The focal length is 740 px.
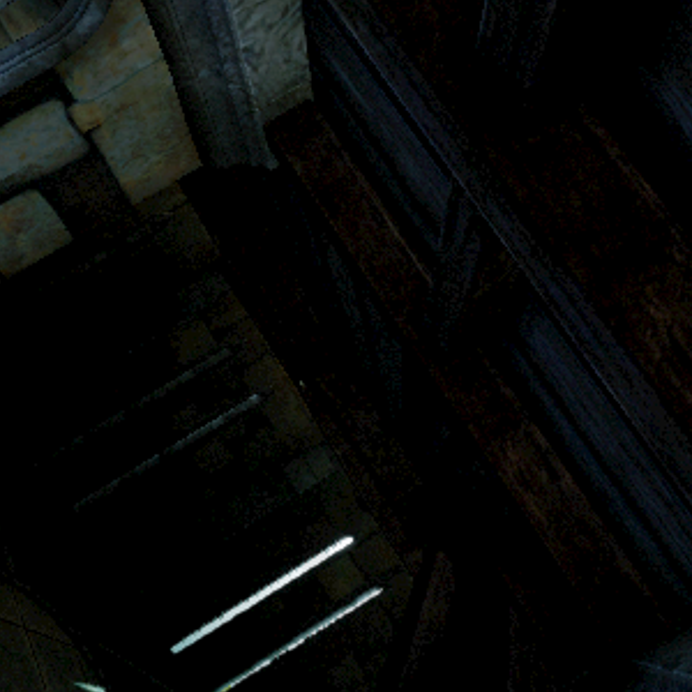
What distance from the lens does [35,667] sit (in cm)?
723

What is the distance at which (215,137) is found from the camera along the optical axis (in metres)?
3.79

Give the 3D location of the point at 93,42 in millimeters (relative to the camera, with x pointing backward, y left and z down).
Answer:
(-2998, 963, -1124)

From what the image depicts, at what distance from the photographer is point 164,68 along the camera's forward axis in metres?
3.31

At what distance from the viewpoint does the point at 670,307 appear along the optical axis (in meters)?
1.56

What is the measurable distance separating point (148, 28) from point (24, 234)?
1.19 metres

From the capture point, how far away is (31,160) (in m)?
3.29

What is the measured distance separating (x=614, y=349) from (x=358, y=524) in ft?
34.2

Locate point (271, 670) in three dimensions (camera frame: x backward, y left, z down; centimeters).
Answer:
(-1074, 115, 501)

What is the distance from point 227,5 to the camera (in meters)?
3.00

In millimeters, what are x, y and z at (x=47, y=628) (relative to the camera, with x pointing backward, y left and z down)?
(-8028, 3399, 3249)

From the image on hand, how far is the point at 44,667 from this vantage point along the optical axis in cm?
741

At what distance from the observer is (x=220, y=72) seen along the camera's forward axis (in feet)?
11.2

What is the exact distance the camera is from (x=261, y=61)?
3332 mm
